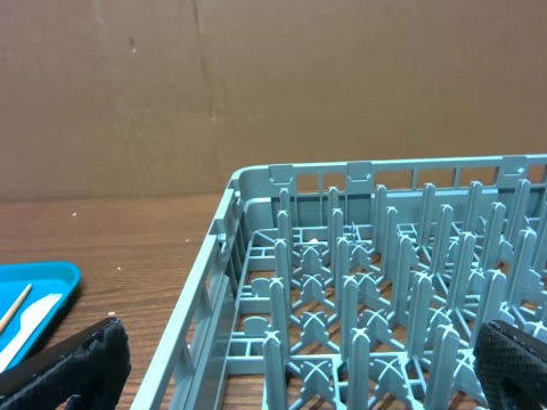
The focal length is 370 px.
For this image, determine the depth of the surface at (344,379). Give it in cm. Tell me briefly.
Estimated at 28.4 cm.

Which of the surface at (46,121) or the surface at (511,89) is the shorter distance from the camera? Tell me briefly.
The surface at (511,89) is closest.

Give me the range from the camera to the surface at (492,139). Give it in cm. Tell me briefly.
Close to 56.7 cm.

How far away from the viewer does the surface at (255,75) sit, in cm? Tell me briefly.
I'd say 55.4 cm.

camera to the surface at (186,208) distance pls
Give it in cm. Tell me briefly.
Its depth is about 60.2 cm.

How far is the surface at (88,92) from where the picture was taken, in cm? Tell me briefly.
58.5 cm, roughly.

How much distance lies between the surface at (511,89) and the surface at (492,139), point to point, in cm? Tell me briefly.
Around 7.9 cm.

